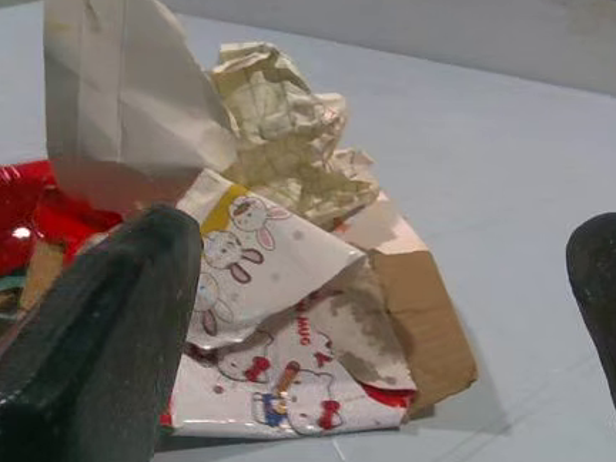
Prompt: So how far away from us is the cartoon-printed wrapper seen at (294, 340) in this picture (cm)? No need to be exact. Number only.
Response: 24

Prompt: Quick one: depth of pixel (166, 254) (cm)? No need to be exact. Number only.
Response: 8

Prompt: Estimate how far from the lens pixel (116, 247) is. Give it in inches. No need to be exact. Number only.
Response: 3

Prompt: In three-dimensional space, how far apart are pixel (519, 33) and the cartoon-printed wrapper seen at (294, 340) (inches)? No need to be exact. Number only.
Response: 28

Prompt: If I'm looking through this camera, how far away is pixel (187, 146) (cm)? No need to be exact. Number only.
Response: 24

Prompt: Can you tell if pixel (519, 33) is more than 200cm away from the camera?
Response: No.

